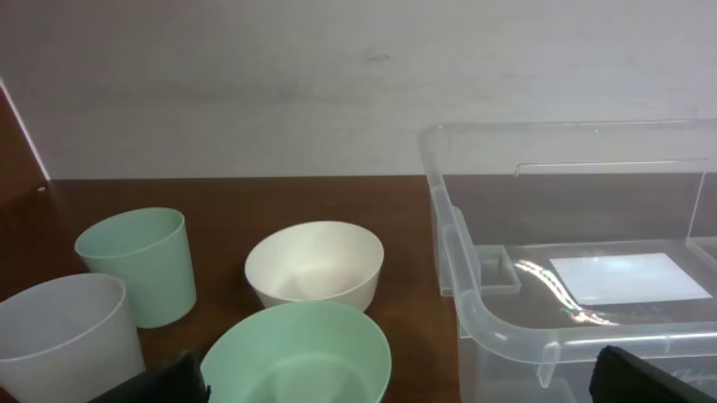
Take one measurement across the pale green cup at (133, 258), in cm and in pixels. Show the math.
Actual size ≈ 9.9 cm
Opposite edges: (126, 212), (145, 326)
Apparent size = √((145 − 126)² + (326 − 212)²) = 116 px
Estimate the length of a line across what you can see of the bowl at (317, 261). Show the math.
Actual size ≈ 11.4 cm
Opposite edges: (246, 262), (379, 266)
Apparent size = √((379 − 246)² + (266 − 262)²) = 133 px
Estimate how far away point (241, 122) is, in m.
0.598
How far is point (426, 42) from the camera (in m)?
0.541
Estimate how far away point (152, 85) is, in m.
0.575
